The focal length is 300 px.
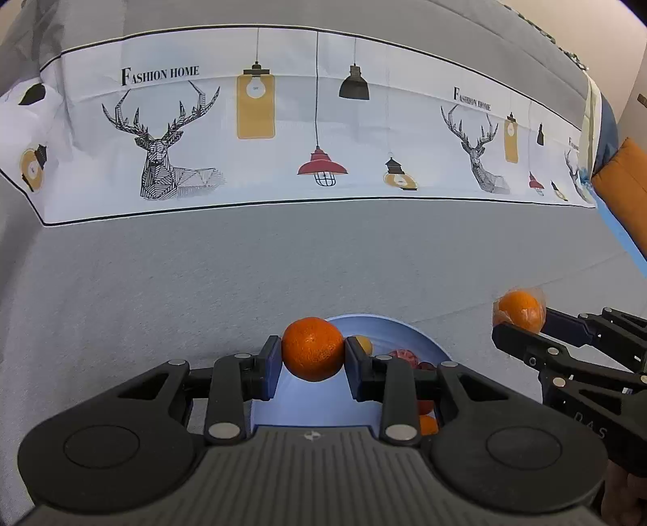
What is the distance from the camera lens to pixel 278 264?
13.35 inches

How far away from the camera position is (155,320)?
10.42 inches

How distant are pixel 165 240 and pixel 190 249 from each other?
35 millimetres

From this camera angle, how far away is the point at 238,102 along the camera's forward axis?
409 millimetres

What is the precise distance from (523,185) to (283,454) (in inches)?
32.51

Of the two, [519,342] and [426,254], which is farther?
[426,254]

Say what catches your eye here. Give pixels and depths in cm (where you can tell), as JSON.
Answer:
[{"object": "small yellow fruit", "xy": [363, 344]}, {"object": "orange cushion", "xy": [625, 182]}, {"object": "light blue bowl", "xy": [388, 329], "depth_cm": 28.5}]

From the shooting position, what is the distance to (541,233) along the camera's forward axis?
0.505m

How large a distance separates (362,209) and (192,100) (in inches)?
12.51

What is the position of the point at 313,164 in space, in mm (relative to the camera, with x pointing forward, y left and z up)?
(456, 4, 168)

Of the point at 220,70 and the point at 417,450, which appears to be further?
the point at 220,70

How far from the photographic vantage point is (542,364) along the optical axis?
4.96 inches

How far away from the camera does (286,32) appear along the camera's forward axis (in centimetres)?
37.3

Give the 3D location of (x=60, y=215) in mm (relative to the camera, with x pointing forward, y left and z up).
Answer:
(301, 357, 78)

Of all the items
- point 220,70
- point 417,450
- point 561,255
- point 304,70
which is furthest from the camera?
point 561,255

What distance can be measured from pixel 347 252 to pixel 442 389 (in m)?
0.290

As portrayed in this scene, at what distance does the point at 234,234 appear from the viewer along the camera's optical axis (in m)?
0.355

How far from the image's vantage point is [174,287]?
293 millimetres
